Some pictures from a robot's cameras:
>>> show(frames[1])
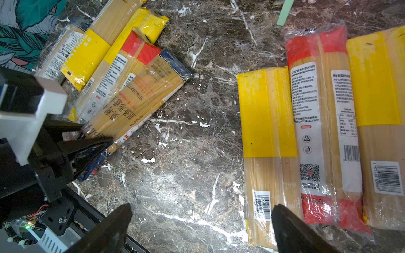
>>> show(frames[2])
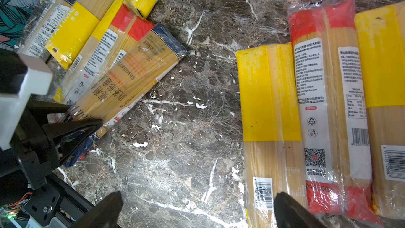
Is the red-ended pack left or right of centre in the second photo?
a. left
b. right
b
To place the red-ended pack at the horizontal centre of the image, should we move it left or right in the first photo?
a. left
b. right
a
